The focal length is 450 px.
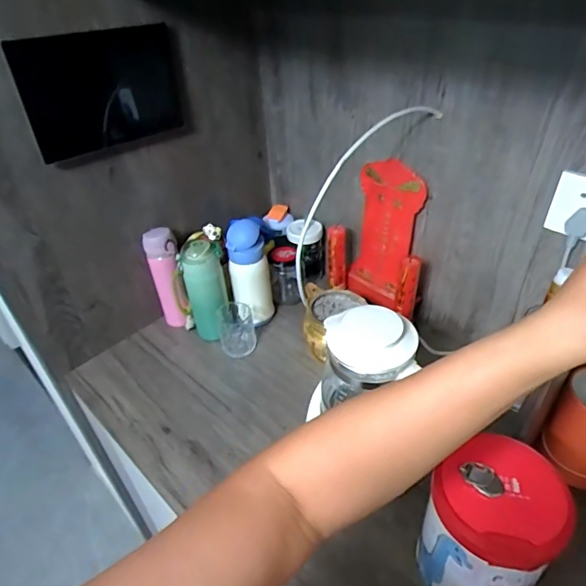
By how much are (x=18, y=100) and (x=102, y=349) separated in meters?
0.49

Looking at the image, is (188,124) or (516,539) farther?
(188,124)

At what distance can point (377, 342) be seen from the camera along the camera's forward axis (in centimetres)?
55.2

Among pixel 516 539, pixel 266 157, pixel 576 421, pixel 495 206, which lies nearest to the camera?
pixel 516 539

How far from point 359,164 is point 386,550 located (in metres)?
0.66

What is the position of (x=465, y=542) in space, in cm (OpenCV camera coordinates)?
(16.3, 23.6, 42.5)

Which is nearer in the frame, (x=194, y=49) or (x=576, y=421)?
(x=576, y=421)

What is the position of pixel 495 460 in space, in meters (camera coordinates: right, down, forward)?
(0.212, 0.175, 0.471)

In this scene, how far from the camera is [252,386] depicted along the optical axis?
0.81 metres

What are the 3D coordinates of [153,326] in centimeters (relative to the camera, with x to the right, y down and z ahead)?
(-30.5, 7.3, 98.2)

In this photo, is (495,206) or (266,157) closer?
(495,206)

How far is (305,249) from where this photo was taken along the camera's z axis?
1.02 metres

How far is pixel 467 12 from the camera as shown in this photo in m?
0.60

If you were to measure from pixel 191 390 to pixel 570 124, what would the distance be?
0.70m

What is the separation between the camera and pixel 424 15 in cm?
64.0

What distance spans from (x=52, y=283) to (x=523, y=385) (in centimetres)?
75.2

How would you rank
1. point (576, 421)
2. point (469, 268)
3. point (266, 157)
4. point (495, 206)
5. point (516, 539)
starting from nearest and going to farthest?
point (516, 539)
point (576, 421)
point (495, 206)
point (469, 268)
point (266, 157)

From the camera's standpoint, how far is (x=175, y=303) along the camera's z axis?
937 millimetres

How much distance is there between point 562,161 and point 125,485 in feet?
3.32

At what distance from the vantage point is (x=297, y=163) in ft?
3.20

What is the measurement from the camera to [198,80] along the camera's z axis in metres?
0.84

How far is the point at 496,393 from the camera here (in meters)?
0.28

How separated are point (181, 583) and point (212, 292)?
0.66m
